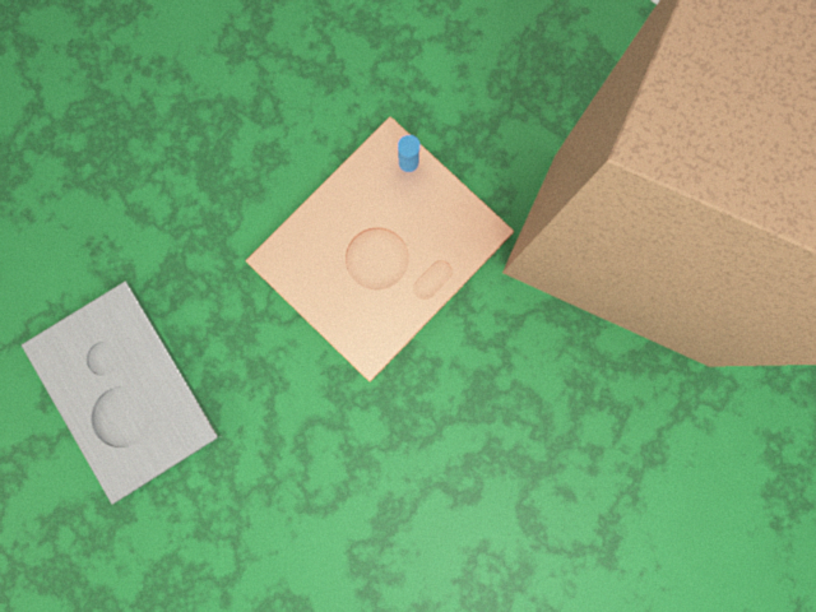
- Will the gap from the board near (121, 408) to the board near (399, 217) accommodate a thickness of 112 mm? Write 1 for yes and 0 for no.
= 0
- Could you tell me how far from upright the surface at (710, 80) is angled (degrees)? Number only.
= 90
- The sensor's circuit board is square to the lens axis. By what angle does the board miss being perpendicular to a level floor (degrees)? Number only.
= 84
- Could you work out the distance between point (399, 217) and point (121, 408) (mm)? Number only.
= 233
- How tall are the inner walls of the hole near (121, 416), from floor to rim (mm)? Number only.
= 4
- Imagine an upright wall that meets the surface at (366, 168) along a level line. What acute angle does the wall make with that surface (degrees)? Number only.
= 90
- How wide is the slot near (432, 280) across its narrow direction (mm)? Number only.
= 16
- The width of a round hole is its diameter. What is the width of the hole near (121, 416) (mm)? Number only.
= 41
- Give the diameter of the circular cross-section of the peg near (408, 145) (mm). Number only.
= 15
